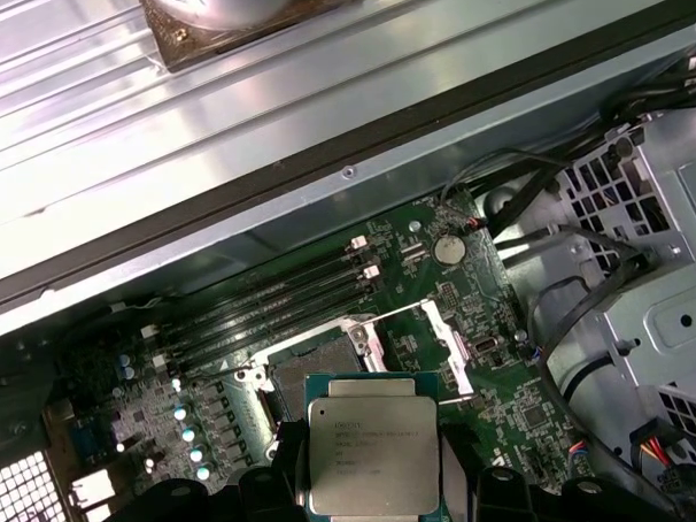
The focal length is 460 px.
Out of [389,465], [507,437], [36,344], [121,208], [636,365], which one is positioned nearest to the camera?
[389,465]

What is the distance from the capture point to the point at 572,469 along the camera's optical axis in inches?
11.59

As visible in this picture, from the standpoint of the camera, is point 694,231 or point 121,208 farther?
point 121,208

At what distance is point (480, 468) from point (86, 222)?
312mm

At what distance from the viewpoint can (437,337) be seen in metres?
0.301

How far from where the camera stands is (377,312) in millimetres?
305

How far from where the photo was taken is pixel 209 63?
331mm

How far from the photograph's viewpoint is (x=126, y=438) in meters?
0.301

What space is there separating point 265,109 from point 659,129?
0.242 m

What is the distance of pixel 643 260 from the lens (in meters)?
0.242

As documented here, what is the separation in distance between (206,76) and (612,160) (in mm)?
275

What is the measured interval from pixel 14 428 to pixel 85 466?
6.8 cm

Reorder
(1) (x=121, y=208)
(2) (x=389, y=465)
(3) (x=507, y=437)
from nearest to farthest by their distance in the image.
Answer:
(2) (x=389, y=465), (3) (x=507, y=437), (1) (x=121, y=208)

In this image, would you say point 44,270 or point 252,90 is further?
point 252,90

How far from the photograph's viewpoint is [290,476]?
0.380 feet

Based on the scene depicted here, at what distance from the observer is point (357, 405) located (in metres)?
0.148

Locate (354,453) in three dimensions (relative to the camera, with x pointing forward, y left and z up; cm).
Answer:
(14.5, -0.2, -6.2)

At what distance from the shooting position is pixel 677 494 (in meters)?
0.267

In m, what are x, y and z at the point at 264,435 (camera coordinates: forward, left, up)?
(0.299, 0.055, -0.115)

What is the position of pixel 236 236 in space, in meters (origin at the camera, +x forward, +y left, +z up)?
(0.166, 0.041, 0.009)

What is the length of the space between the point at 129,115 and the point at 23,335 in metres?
0.173

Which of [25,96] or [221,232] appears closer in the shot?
[221,232]

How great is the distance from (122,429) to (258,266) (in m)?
0.143
